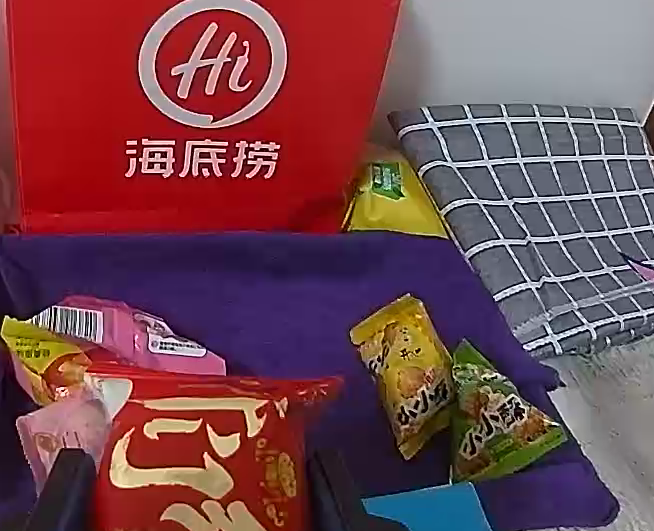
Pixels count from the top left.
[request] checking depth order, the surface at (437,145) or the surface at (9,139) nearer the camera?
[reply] The surface at (9,139)
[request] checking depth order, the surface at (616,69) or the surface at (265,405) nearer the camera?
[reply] The surface at (265,405)
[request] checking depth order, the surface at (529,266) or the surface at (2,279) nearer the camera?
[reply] The surface at (2,279)
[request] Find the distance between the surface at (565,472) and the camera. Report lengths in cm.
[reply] 31.7 cm
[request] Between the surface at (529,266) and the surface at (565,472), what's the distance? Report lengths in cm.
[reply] 18.2 cm
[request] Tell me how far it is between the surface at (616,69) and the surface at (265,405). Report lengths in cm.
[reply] 64.2 cm
